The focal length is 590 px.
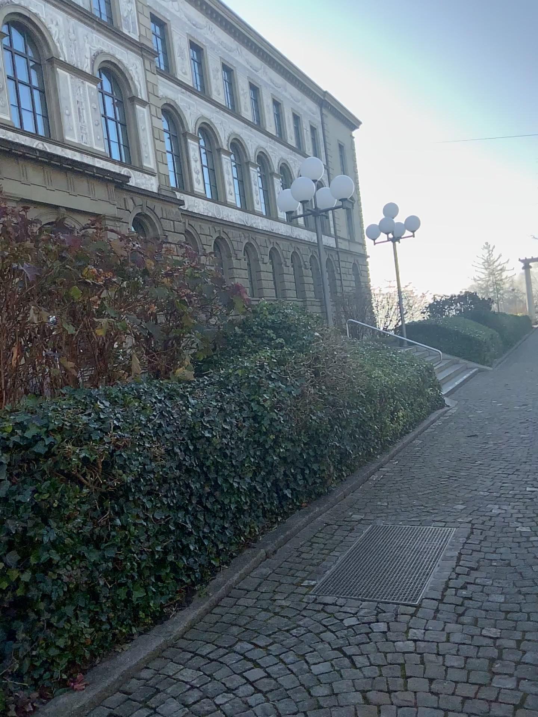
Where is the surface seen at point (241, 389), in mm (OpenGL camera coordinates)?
(-221, -320, -4914)

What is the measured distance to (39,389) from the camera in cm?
418

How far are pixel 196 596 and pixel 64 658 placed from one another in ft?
3.36

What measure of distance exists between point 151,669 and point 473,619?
1646mm

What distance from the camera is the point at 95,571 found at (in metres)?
2.97

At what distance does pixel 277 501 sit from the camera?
499 centimetres

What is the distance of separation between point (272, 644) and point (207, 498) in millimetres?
1257

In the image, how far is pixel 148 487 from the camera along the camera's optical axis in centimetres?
352

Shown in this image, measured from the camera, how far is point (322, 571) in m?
3.88

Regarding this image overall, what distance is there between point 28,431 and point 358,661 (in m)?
1.96

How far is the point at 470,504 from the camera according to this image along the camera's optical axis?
16.1 ft

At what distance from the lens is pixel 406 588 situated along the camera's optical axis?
3510mm

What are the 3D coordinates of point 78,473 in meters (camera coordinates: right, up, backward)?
(-0.99, -0.64, -3.11)

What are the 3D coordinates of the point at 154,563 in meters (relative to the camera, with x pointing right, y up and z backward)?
(-0.66, -1.23, -3.44)

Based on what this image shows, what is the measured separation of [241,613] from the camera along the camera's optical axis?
3.39m

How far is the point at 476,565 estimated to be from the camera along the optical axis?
147 inches
